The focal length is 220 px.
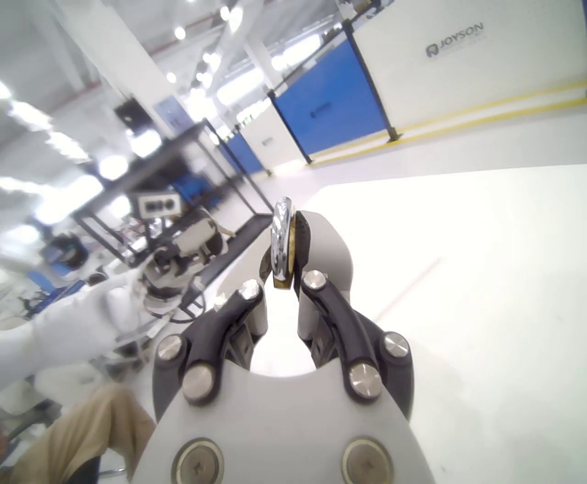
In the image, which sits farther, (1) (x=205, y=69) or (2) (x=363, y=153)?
(1) (x=205, y=69)

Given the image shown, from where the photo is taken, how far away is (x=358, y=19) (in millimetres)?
1736

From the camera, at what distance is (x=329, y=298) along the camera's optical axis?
0.270 feet

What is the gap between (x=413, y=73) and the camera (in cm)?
178.6

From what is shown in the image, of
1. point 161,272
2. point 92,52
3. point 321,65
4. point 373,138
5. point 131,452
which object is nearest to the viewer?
point 161,272

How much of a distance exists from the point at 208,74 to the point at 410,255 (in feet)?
16.534

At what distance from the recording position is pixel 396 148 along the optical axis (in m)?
2.087

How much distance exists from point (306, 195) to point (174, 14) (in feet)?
9.518

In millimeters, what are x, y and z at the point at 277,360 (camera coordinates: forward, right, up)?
(341, -18, -200)

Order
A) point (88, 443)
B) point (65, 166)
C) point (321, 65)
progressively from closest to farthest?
1. point (88, 443)
2. point (321, 65)
3. point (65, 166)

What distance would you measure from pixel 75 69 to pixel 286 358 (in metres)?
4.068

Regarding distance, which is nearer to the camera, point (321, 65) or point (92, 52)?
point (92, 52)

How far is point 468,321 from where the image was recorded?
9.26 inches

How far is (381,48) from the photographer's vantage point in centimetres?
179.0

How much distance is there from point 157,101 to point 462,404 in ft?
8.286

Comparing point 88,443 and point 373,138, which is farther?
point 373,138

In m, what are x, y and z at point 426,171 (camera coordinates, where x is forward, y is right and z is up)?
(1.554, 0.995, 0.443)

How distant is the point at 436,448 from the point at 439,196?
0.381 m

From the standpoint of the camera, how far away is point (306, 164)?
3.541m

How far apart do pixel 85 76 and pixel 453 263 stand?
4320 millimetres

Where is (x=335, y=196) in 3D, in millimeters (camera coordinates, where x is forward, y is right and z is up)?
(672, 142, 109)

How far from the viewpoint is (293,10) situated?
3.573 metres

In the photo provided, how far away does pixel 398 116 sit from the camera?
84.41 inches
